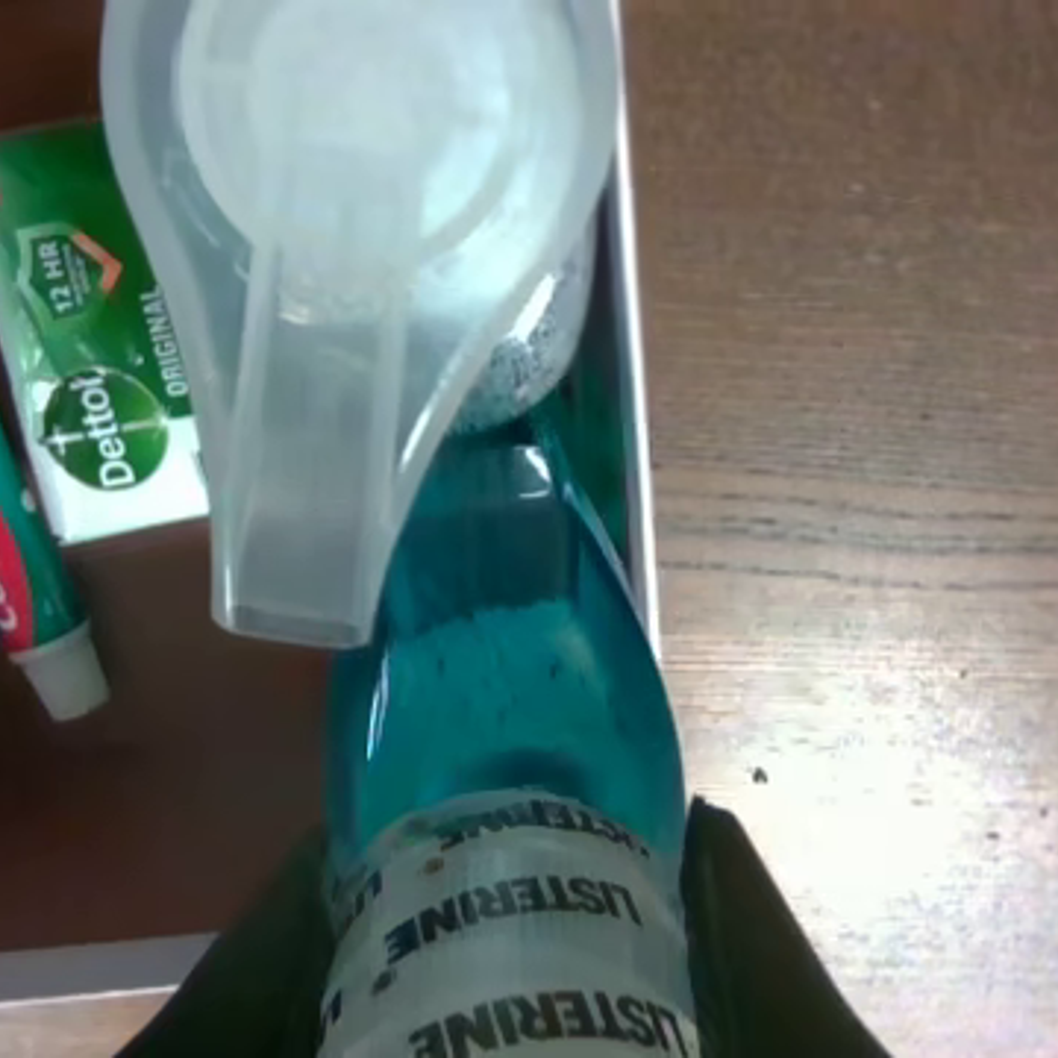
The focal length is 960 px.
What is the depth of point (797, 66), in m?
0.21
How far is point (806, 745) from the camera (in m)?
0.28
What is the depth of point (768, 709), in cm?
27.3
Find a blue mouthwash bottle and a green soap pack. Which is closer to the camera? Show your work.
Blue mouthwash bottle: pixel (504, 768), depth ≈ 8.4 cm
Green soap pack: pixel (27, 189), depth ≈ 19.3 cm
Depths: 8.4 < 19.3
Closer to the camera: blue mouthwash bottle
